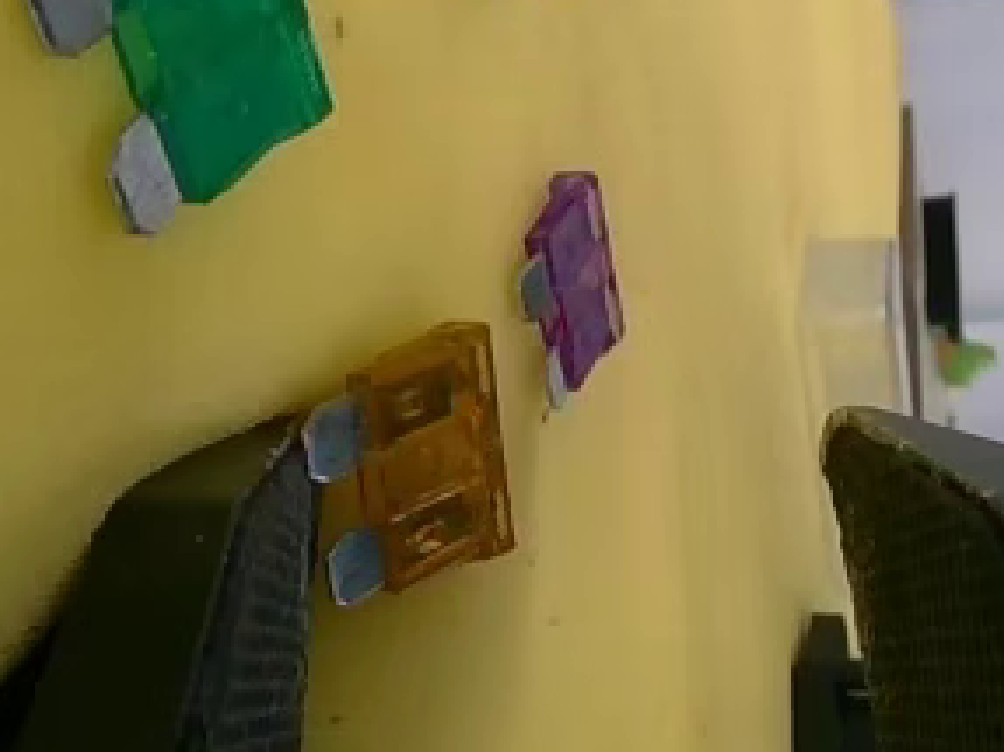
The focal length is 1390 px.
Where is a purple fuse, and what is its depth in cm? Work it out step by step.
Pixel: (571, 295)
Opposite edges: (549, 182), (585, 378)
Span in pixels = √((585 - 549)² + (378 - 182)²) = 199 px
True span ≈ 2.0 cm
Depth = focal length × true span / span in pixels = 1390 × 2.0 / 199 = 14.0 cm
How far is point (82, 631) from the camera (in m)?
0.063
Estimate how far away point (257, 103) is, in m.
0.081
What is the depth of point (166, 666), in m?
0.060
